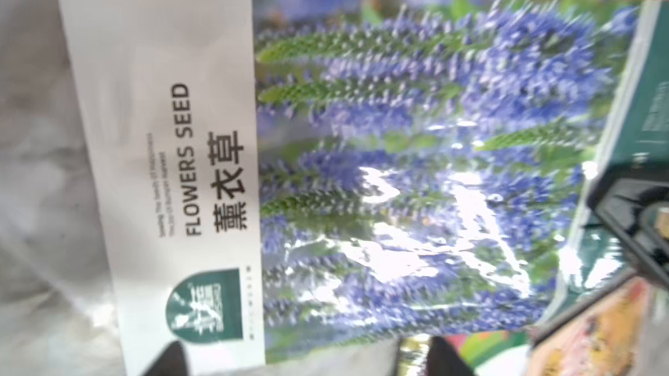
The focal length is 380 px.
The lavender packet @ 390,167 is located 2 inches from the end effector's fingertips.
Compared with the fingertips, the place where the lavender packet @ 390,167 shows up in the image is higher.
